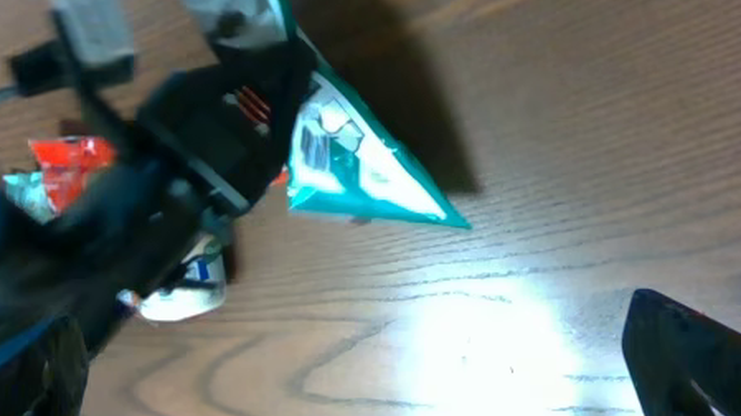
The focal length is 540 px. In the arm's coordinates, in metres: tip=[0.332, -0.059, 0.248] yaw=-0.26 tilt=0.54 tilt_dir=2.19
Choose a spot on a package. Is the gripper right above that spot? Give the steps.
Package: at (357, 177)
Going straight down, the gripper lands at: (519, 172)
Gap right in the picture ≈ -0.093 m
Gap up in the picture ≈ -0.005 m
Picture right, in the arm's axes = (cos(yaw), sin(yaw)) = (cos(-0.26), sin(-0.26)) = (0.966, -0.257)
Picture up, in the arm's axes = (-sin(yaw), cos(yaw)) = (0.257, 0.966)
Move = gap right × picture right + gap up × picture up = -0.093 × (0.966, -0.257) + (-0.005) × (0.257, 0.966) = (-0.091, 0.019) m
New position = tip + move = (0.332, -0.059) + (-0.091, 0.019) = (0.241, -0.040) m
Length of the move = √((-0.091)² + 0.019²) = 0.093 m
Lined up (within 0.02 m)? 0.093 ≥ 0.02, so no
